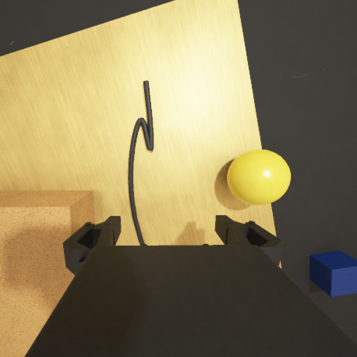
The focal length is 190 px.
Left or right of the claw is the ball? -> Right.
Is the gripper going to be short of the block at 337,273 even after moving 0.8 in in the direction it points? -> Yes.
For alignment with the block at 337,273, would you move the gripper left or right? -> Right.
